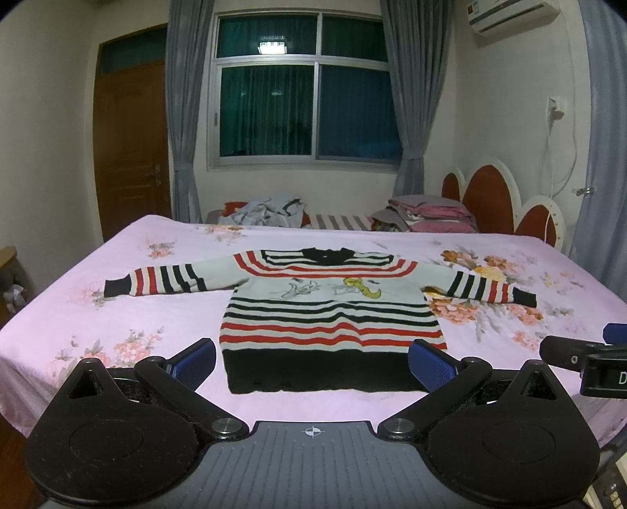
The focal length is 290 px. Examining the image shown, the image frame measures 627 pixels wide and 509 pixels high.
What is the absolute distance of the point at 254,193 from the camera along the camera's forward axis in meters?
2.360

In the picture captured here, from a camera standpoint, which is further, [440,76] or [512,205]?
[440,76]

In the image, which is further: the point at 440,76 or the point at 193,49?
the point at 440,76

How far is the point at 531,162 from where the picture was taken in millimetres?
1310

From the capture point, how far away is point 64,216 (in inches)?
73.67

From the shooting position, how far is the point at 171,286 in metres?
0.648

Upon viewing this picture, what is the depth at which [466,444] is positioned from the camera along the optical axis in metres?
0.050

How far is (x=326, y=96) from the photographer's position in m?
2.142

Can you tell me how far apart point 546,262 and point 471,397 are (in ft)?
3.804

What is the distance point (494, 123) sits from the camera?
1.620 metres

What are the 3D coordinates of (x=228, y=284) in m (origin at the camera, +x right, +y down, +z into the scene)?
(-0.203, 0.032, 0.680)

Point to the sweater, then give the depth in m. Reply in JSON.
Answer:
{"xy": [333, 309], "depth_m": 0.599}

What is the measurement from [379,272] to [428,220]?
0.945 metres

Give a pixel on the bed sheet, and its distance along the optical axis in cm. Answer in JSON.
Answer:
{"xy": [118, 313], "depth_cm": 52.5}

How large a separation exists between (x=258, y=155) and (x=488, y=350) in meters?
2.277

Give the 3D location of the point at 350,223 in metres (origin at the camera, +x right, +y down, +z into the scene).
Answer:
(0.285, -0.365, 2.233)

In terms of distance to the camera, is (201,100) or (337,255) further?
(201,100)

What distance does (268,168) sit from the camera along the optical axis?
7.570 ft

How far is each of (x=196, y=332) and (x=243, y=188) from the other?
2032 millimetres
